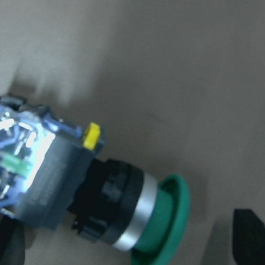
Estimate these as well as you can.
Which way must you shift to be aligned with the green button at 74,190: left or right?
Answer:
left
